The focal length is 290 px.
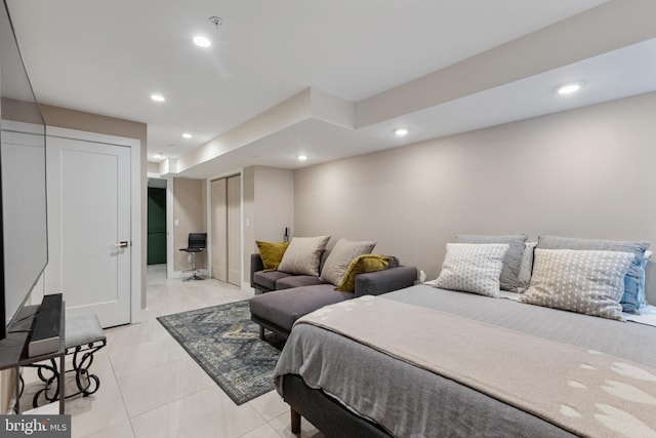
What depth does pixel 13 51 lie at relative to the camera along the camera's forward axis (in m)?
1.24

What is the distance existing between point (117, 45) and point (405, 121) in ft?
7.55

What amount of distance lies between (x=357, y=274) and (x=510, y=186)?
65.1 inches

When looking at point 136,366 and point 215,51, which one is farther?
point 136,366

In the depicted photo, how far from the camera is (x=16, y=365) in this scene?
1102mm

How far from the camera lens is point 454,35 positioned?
6.12 feet

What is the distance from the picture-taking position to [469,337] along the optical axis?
1.36 metres

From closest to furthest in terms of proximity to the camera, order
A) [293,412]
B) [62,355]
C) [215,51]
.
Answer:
[62,355] < [293,412] < [215,51]

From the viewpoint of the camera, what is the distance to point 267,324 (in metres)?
2.77

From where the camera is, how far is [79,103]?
9.81 ft

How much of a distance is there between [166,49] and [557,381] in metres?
2.80

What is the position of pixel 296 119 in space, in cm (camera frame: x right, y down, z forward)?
(-29, -93, 271)

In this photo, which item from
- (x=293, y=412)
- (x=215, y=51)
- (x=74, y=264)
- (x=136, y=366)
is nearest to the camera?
(x=293, y=412)

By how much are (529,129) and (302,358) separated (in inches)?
105

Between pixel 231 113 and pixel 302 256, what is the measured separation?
6.52 feet

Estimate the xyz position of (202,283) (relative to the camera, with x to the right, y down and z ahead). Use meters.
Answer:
(-2.45, 1.26, 5.64)

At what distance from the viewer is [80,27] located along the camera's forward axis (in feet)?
5.93

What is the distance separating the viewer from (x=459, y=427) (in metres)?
0.97

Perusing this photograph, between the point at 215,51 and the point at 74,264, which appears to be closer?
the point at 215,51

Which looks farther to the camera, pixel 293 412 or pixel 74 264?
pixel 74 264

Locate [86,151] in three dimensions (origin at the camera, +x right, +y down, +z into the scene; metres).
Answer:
(-2.68, -0.75, 3.21)

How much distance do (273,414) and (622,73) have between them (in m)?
3.08

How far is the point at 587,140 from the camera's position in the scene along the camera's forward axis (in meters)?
2.28
